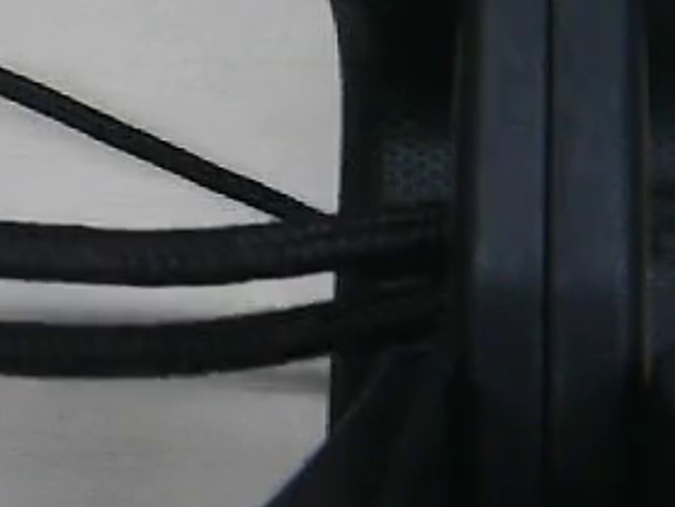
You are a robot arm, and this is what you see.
> In this picture, how far from the camera is the spot at (353,500)?
roughly 3.5 in
> Is the spot at (399,340) out past 3.2 in from the camera? Answer yes or no.
yes
> Distance from camera to the spot at (149,3) minus distance to the spot at (520,459): what is it?
roughly 9.9 in
